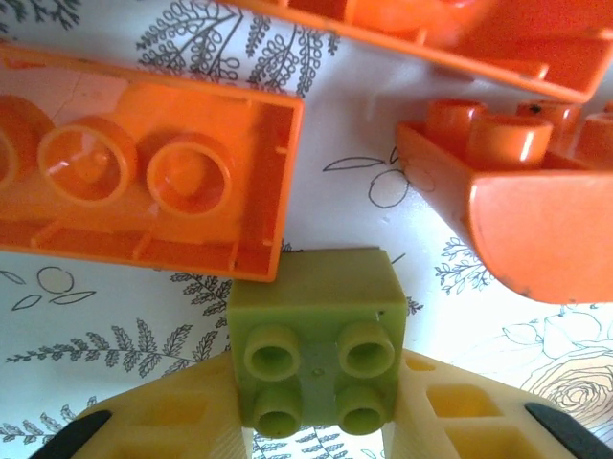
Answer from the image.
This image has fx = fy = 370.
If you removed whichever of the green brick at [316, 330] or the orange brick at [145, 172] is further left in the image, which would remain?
The green brick.
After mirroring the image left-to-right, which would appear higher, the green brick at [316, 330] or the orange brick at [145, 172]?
The orange brick.
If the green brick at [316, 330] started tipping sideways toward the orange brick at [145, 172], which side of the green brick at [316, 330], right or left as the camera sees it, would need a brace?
Left.
